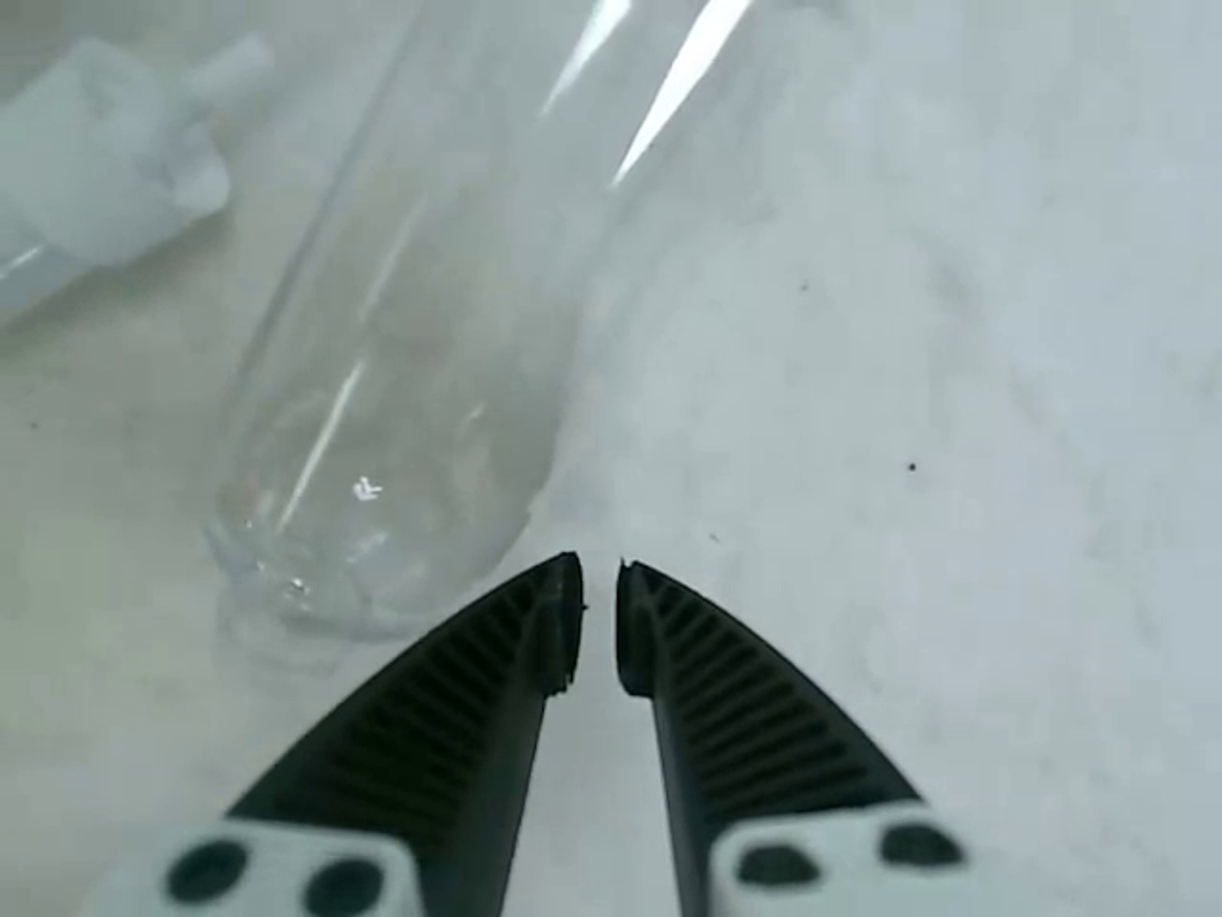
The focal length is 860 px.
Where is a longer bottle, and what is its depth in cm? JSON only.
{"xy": [396, 411], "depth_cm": 13.8}
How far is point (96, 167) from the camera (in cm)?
10.8
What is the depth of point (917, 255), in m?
0.124
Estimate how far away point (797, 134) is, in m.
0.118
